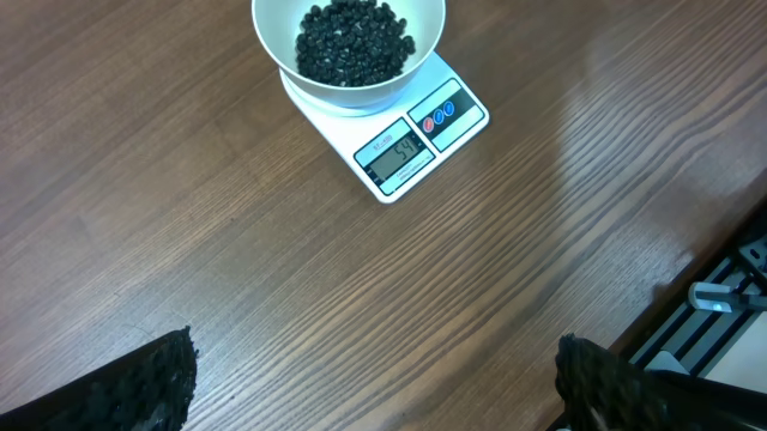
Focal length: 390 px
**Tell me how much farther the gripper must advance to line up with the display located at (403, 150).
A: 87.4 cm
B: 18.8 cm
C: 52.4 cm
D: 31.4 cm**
D

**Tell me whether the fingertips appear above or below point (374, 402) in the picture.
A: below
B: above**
B

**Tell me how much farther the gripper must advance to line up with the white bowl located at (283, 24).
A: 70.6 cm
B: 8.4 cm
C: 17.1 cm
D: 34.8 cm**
D

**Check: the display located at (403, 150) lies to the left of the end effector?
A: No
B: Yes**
A

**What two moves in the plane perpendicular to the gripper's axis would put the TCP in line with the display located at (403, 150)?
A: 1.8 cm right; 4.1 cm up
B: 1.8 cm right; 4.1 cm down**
B

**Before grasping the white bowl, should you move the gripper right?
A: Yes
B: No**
B

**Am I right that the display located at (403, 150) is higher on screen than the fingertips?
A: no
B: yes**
B

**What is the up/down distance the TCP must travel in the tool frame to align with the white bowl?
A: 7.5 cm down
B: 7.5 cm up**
B

